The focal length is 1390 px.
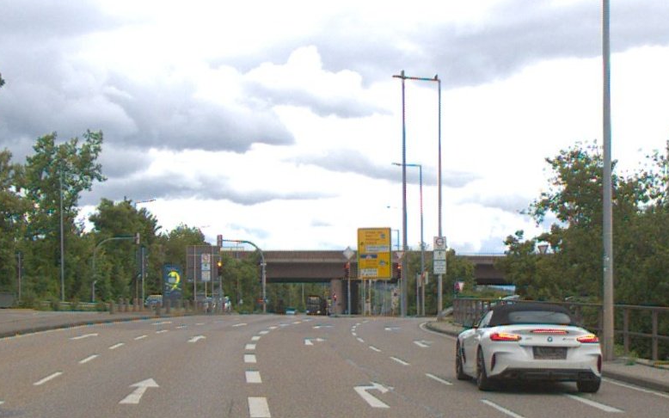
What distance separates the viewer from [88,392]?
64.1ft

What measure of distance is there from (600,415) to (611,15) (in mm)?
12408

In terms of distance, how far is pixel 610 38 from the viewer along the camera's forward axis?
27.8 metres

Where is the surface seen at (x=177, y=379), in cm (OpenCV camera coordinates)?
(-259, 268, 2281)

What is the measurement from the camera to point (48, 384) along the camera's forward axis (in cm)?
2105

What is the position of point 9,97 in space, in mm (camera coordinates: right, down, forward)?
(-14063, -4583, 60492)

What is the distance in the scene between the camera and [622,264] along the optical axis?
3283cm

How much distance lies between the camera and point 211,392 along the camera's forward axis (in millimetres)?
20064

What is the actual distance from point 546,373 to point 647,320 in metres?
10.4

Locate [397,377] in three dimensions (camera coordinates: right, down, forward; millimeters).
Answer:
(1117, 2836, 24450)

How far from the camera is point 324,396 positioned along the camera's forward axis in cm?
1965

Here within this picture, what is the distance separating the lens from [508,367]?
20.3 meters

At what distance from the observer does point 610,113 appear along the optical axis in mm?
27636

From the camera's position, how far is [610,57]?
90.7 ft

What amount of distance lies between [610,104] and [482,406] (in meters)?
10.8
